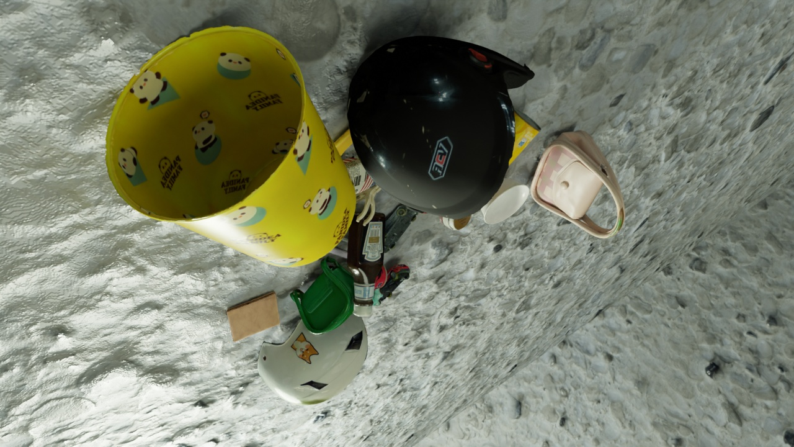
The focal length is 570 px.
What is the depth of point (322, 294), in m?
1.098
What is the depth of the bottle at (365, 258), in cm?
107.3
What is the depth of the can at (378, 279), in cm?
119.6
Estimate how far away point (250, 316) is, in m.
1.133
